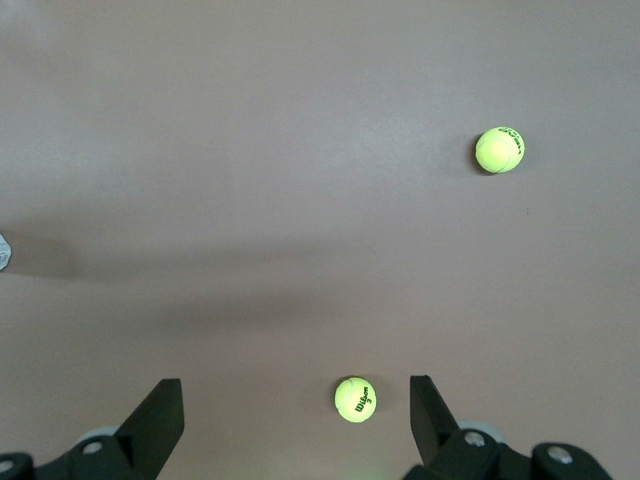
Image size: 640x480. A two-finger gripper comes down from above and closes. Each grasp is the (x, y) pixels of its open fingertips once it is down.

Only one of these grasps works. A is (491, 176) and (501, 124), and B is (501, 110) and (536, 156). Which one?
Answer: A

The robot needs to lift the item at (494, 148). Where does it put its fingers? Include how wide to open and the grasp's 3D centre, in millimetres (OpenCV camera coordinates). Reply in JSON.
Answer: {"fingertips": [[492, 122], [500, 179]], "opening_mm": 85, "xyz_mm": [263, -136, 580]}

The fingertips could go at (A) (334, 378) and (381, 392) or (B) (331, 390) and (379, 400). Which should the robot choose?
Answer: B

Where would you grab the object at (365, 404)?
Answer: [[330, 399], [380, 394]]

